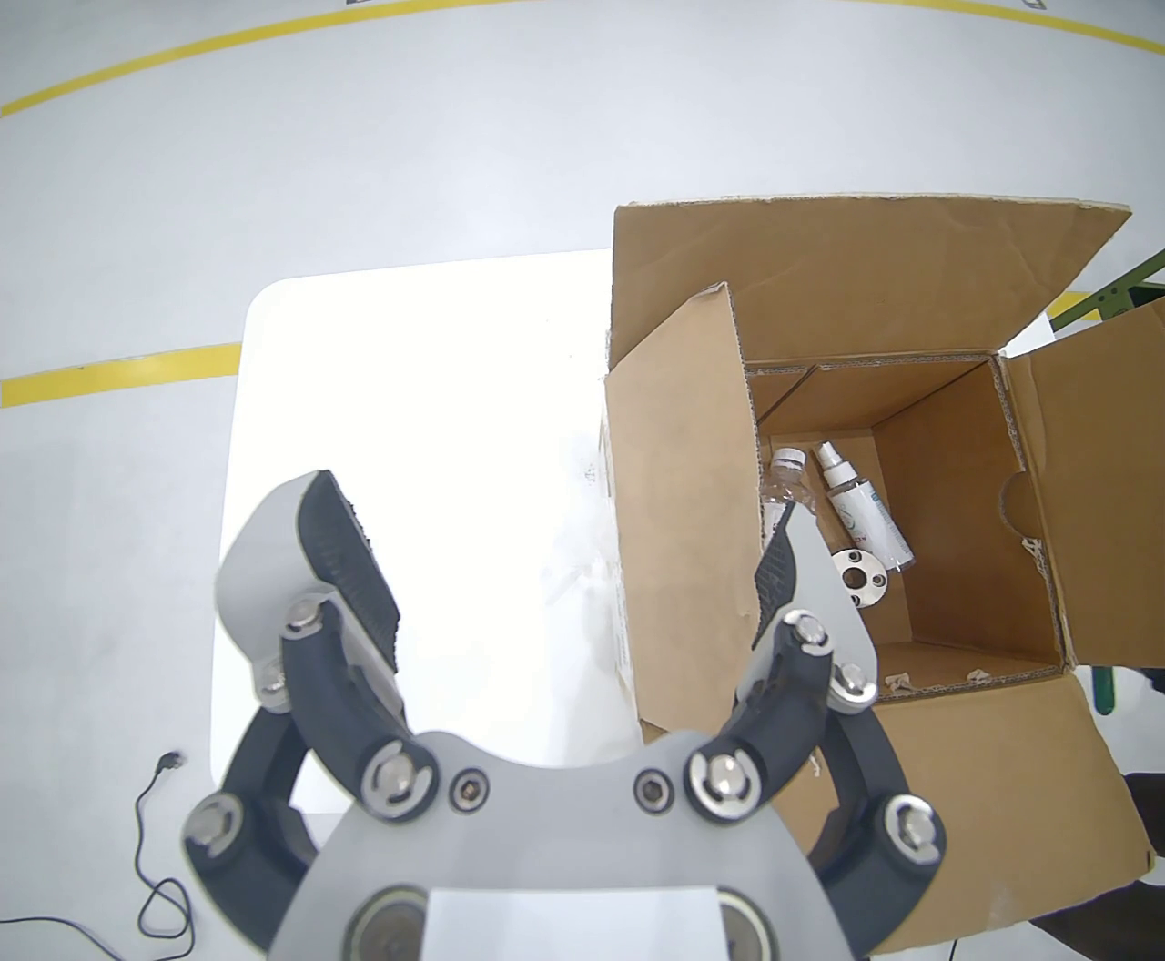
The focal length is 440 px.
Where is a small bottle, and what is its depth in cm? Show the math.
Position in the image: (867, 521)
Edges: (822, 444), (896, 570)
Apparent size = sqrt((896 - 822)^2 + (570 - 444)^2) = 146 px
Physical size: about 13.8 cm
Depth = focal length * physical size / apparent size = 440 * 13.8 / 146 = 41.6 cm
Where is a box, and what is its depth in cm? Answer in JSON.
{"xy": [856, 321], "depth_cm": 28.2}
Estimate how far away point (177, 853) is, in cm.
89.0
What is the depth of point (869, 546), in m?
0.409
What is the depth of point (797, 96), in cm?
137.0
